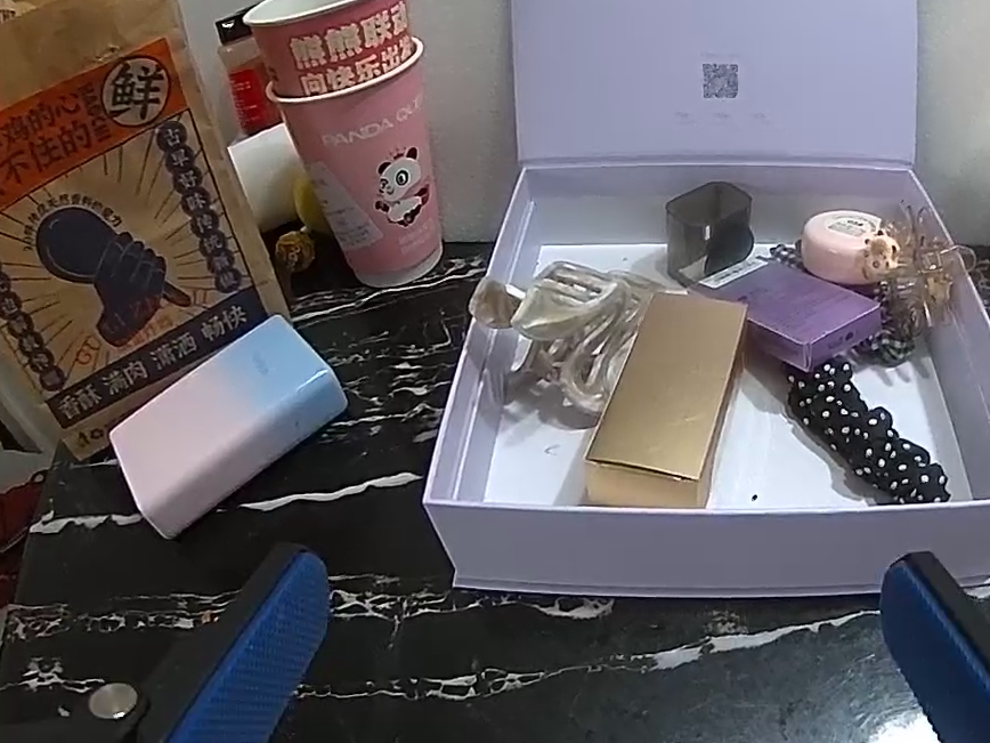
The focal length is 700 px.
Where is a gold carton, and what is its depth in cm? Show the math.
Location: (671, 396)
Endpoints: (614, 390), (725, 419)
Span in the image = √((725 − 614)² + (419 − 390)²) = 115 px
True span ≈ 4.5 cm
Depth = focal length × true span / span in the image = 700 × 4.5 / 115 = 27.4 cm
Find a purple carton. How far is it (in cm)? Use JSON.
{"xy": [801, 312], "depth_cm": 31.1}
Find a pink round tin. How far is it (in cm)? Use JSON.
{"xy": [836, 247], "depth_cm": 32.5}
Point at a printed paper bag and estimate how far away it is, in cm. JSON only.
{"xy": [75, 198], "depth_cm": 25.5}
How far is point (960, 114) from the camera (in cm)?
34.3
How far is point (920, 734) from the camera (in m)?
0.206
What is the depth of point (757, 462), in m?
0.296
